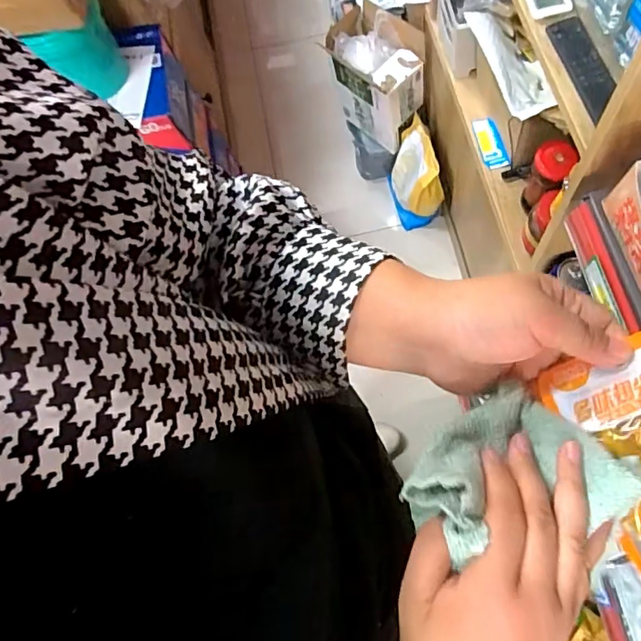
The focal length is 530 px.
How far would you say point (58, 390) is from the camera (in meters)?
0.19

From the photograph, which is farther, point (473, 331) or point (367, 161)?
point (367, 161)

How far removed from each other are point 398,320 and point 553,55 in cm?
41.2

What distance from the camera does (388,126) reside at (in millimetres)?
1384

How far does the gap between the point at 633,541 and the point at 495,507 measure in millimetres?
104

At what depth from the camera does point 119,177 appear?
247mm

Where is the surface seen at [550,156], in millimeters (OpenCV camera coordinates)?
(341, -243, 716)

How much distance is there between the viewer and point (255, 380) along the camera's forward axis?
260 millimetres

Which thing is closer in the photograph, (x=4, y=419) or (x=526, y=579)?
(x=4, y=419)

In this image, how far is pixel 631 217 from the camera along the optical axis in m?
0.42

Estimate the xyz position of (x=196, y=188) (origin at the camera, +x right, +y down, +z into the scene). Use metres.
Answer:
(-0.072, -0.081, 0.329)

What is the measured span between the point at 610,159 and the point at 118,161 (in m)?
0.45

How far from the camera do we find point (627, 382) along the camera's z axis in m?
0.27

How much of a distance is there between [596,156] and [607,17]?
0.16 metres

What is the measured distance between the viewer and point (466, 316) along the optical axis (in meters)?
0.27

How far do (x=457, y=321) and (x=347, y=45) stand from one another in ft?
3.96

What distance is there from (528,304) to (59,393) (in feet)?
0.68

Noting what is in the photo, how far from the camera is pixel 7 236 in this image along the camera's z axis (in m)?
0.19

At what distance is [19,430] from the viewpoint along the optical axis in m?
0.19

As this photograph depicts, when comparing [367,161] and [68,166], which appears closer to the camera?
[68,166]

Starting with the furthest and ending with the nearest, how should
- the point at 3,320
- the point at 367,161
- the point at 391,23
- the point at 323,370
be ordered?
the point at 367,161, the point at 391,23, the point at 323,370, the point at 3,320

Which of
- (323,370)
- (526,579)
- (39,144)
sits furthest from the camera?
(323,370)

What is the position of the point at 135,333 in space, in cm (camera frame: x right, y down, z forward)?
(-6.7, 0.4, 21.4)
